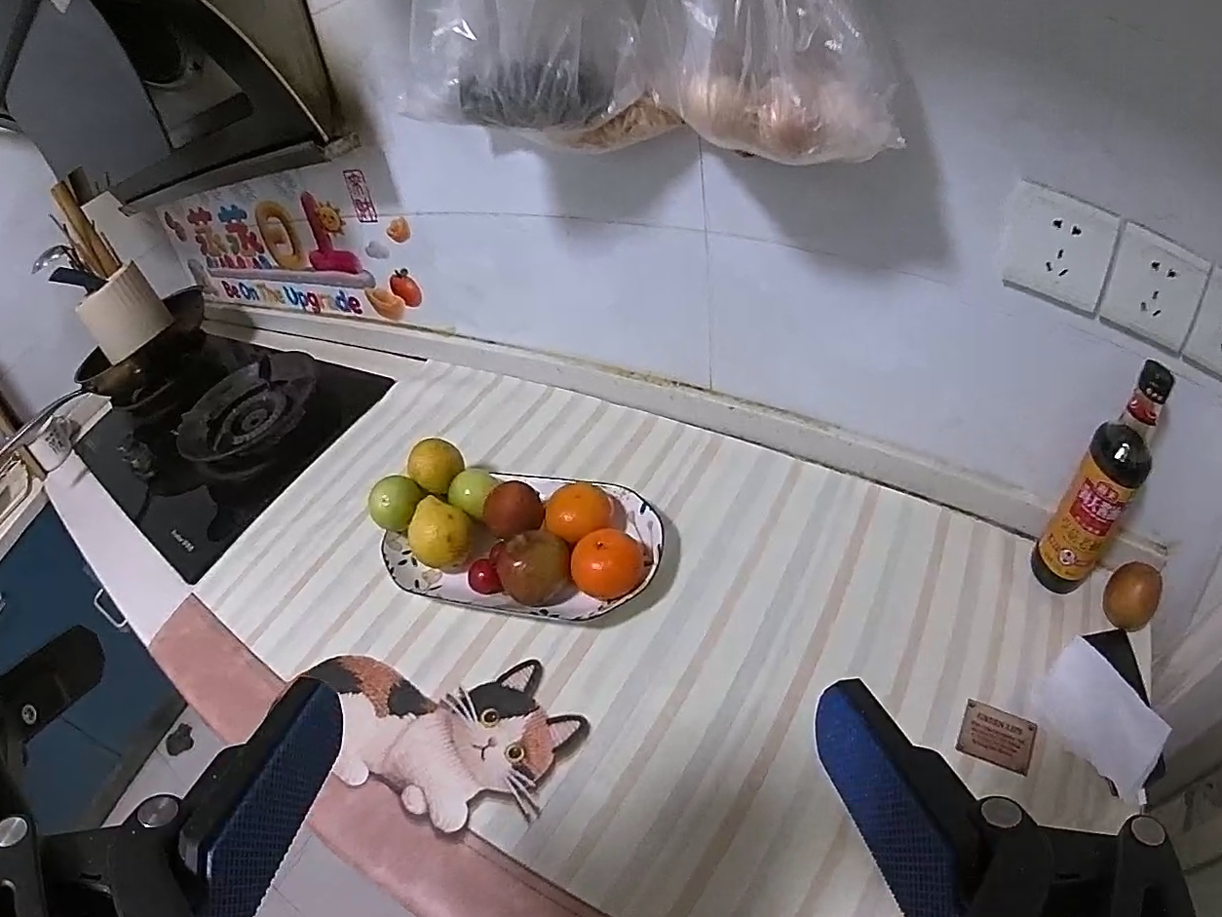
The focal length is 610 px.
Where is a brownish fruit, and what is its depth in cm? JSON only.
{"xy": [534, 562], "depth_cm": 49.0}
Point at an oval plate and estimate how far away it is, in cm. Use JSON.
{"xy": [442, 585], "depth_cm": 55.0}
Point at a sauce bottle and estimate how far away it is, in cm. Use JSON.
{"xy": [1076, 545], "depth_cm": 39.5}
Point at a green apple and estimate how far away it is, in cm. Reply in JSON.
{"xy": [470, 488], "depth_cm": 56.6}
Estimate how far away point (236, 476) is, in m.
0.723
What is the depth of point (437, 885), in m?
0.378
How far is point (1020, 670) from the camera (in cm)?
40.4
